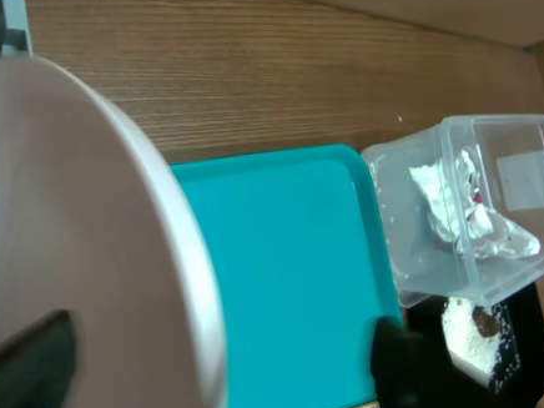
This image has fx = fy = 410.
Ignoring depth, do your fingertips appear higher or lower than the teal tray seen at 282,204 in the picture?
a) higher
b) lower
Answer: b
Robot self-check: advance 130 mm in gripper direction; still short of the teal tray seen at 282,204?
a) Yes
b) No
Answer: a
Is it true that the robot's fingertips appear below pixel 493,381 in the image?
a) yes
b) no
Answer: b
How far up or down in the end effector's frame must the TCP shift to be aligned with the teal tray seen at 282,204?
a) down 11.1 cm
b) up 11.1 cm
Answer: a
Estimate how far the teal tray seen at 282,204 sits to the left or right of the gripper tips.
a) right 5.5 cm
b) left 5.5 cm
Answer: a
